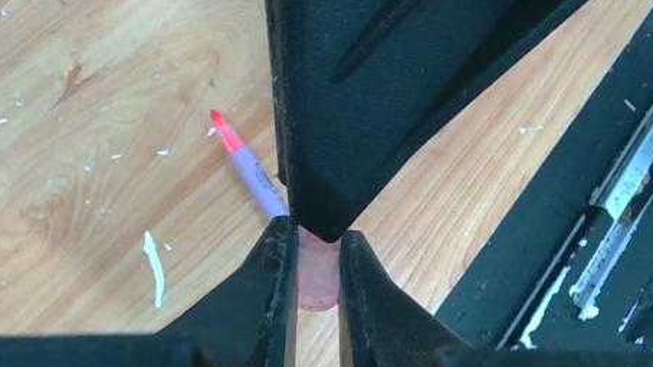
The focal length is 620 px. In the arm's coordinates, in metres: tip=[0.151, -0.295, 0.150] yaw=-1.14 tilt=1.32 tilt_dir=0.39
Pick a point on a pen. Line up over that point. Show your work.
Pen: at (248, 164)
Spot straight below the gripper: (321, 240)
Error right in the picture ≈ -0.017 m
Error up in the picture ≈ 0.076 m
Picture right, in the arm's axes = (cos(yaw), sin(yaw)) = (cos(-1.14), sin(-1.14)) = (0.418, -0.909)
Picture up, in the arm's axes = (-sin(yaw), cos(yaw)) = (0.909, 0.418)
Move = error right · picture right + error up · picture up = -0.017 · (0.418, -0.909) + 0.076 · (0.909, 0.418) = (0.062, 0.047) m
New position = tip + move = (0.151, -0.295) + (0.062, 0.047) = (0.213, -0.248) m
Distance to move = √(0.062² + 0.047²) = 0.078 m
Already lined up (within 0.02 m)? 0.078 ≥ 0.02, so no
